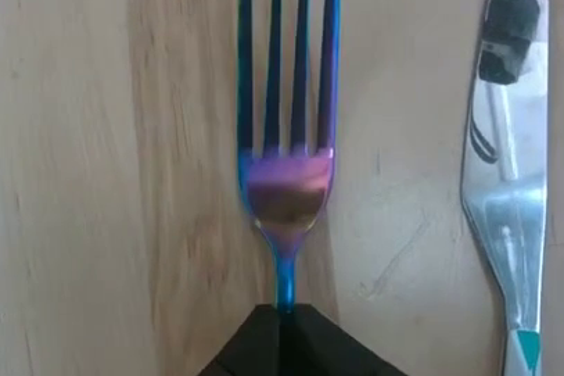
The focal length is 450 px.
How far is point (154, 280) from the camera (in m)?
0.113
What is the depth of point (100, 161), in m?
0.115
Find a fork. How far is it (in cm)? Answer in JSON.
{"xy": [286, 176], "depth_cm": 10.9}
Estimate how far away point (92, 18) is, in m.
0.117
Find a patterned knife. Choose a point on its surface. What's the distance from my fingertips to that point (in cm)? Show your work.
Where the fingertips would meet: pixel (283, 321), depth: about 10.9 cm
Patterned knife: pixel (505, 151), depth: about 10.9 cm
Forward = object depth - fingertip depth = 10.9 - 10.9 = 0.0 cm
Right of the fingertips: about 5.4 cm
Down from the fingertips: about -4.1 cm
Straight-line distance = sqrt(forward^2 + right^2 + down^2) = sqrt(0.0^2 + 5.4^2 + (-4.1)^2) = 6.8 cm
